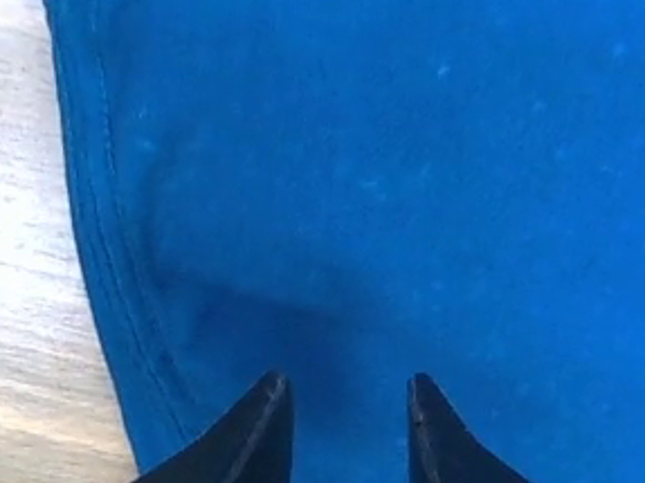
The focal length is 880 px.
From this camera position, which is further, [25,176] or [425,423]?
[25,176]

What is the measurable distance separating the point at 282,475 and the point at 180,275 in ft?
0.158

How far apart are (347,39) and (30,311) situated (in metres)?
0.077

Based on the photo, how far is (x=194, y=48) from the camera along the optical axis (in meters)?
0.156

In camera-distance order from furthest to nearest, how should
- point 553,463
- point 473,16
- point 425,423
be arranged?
point 553,463, point 473,16, point 425,423

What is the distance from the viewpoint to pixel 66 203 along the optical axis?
0.532ft

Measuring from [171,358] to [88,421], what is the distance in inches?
0.85

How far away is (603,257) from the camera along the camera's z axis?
0.554 feet

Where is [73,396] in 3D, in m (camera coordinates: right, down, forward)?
(-0.048, 0.030, 0.171)

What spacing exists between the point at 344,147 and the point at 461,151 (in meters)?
0.021

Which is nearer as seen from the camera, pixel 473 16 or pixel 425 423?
pixel 425 423

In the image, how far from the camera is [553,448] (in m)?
0.180

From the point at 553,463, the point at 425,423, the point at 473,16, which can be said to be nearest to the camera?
the point at 425,423

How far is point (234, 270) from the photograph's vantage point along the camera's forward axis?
166 mm

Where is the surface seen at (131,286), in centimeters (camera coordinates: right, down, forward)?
(-3.5, 0.8, 16.5)

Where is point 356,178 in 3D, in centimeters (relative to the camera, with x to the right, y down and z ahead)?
(0.6, -1.1, 16.2)

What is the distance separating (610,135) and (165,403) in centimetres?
9.8

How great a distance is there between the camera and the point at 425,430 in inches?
4.41

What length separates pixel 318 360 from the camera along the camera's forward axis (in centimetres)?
17.2

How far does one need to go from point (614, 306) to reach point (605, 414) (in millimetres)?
24

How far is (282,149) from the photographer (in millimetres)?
161

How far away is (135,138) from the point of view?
159 mm
